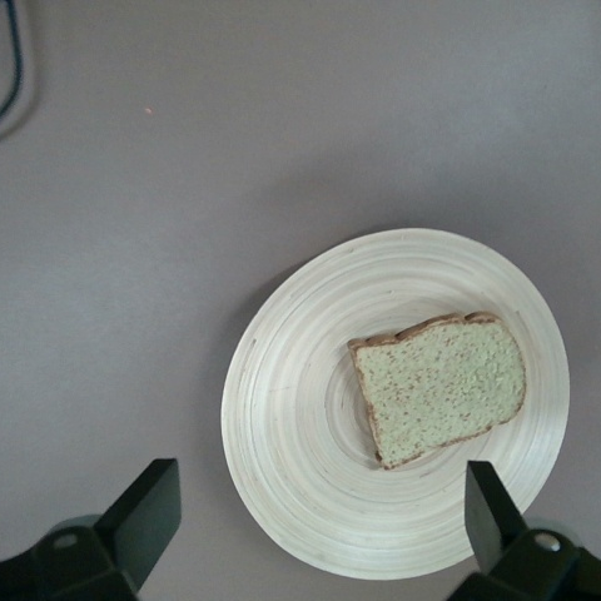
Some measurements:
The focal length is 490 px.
What left-right and up-down translation of the end effector aligns it with the plate seen at column 353, row 518, leaving depth alone? I need it in inches.
0.4 to the right, 5.9 down
What direction, left or right, puts the gripper in line with the bread seen at column 442, row 381?
right
what's the forward distance to the plate seen at column 353, row 518 from the fingertips along the gripper's pointing direction
I need it in inches. Number only.
10.0
What is the depth gap between the gripper fingertips and the bread seen at column 442, row 381, along the approach direction only? I need it in inches. Number only.
9.9
